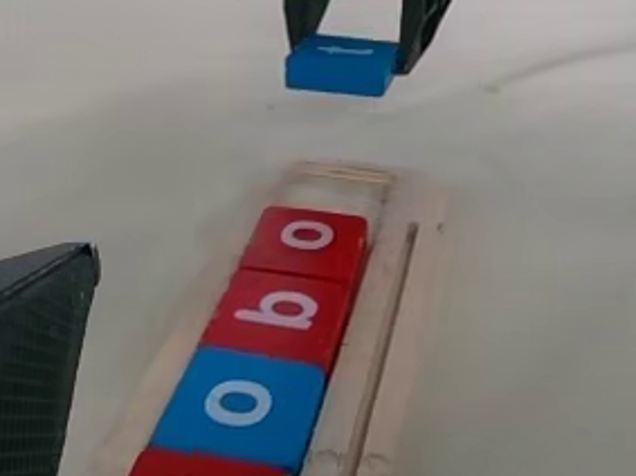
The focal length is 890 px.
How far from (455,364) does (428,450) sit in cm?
3.0

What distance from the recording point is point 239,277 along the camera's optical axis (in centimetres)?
23.6

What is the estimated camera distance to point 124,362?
0.735 feet

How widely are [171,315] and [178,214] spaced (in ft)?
0.17

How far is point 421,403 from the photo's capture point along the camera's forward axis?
0.21 metres

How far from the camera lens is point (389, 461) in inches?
7.48

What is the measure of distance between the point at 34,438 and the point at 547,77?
33.2 cm

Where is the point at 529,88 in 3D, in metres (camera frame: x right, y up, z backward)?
(0.088, 0.062, -0.367)

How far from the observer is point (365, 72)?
0.30m

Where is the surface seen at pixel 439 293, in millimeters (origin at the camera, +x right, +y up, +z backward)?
(34, -16, -247)

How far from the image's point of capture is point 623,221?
0.28m

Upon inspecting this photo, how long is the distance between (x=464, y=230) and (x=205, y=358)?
0.10 meters

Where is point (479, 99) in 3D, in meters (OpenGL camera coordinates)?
(0.065, 0.055, -0.354)

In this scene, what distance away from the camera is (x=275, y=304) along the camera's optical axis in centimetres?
22.7

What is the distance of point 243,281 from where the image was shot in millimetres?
234

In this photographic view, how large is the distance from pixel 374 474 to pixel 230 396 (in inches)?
1.44

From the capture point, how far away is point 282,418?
19.4cm
